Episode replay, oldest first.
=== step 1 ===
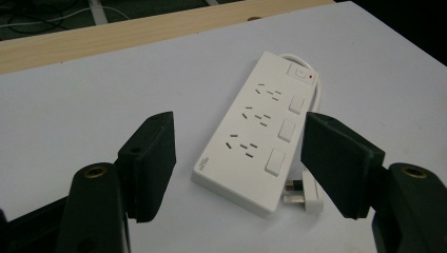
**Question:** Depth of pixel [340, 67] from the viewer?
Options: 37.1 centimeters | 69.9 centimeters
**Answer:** 37.1 centimeters

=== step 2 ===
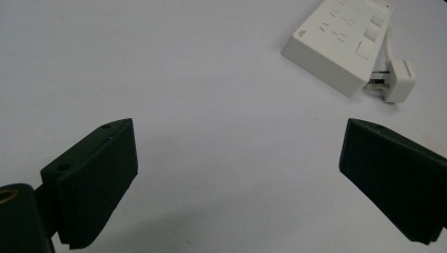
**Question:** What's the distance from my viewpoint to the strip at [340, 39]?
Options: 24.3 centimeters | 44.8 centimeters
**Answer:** 24.3 centimeters

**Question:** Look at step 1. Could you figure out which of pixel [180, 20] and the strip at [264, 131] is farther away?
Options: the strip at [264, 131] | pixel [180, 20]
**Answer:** pixel [180, 20]

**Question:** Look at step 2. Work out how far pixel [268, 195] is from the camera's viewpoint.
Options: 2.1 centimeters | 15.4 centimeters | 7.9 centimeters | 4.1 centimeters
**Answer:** 15.4 centimeters

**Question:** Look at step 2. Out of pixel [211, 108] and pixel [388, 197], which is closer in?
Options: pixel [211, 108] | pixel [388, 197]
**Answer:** pixel [388, 197]

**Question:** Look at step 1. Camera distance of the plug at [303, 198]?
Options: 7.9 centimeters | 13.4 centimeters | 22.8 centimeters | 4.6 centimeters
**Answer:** 22.8 centimeters

